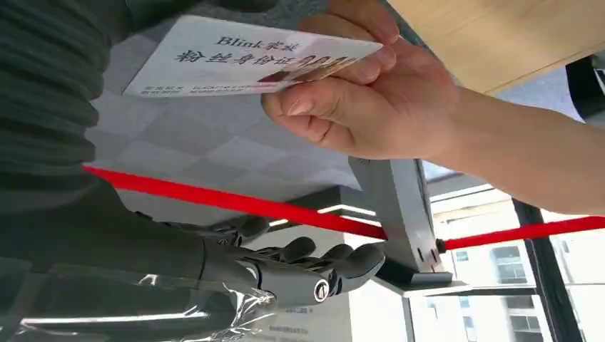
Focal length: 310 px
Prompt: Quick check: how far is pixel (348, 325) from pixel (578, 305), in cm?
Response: 193.7 centimetres

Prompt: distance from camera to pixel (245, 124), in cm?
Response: 210.2 centimetres

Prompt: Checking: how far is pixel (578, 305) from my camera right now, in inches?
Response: 101.3 inches

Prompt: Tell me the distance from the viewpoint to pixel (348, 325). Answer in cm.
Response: 287.7 centimetres

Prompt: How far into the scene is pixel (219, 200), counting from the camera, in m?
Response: 0.745 metres

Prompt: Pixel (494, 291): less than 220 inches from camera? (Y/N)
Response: Y

